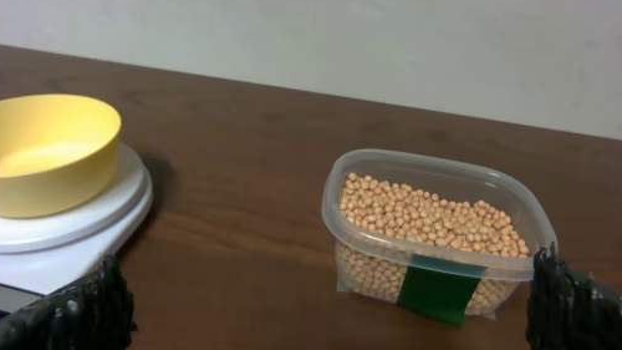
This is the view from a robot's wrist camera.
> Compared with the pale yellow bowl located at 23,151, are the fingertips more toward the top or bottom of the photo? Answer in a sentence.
The fingertips are nearer the bottom of the photo than the pale yellow bowl located at 23,151.
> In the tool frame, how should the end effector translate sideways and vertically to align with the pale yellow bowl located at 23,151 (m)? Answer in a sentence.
The alignment correction needed for the pale yellow bowl located at 23,151 in the end effector's frame is 0.237 m to the left and 0.057 m down.
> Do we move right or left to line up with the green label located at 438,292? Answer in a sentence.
To reach the green label located at 438,292, the hand has to go right.
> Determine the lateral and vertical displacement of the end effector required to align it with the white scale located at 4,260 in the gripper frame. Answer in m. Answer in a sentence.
The sideways and vertical offset from the gripper's axis to the white scale located at 4,260 is 0.207 m to the left and 0.099 m down.
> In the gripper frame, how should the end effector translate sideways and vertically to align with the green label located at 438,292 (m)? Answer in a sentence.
The in-plane displacement from the gripper axis to the green label located at 438,292 amounts to 0.076 m to the right and 0.121 m down.
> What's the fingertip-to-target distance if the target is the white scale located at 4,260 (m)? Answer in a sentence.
The gap between the jaw tips and the white scale located at 4,260 is about 0.265 m.
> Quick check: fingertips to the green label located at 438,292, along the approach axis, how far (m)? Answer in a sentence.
Depth-wise, along the approach, the green label located at 438,292 lies in front of the fingers by 0.132 m.
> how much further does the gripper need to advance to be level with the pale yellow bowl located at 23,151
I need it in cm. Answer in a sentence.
Depth-wise, along the approach, the pale yellow bowl located at 23,151 lies in front of the fingers by 21.4 cm.
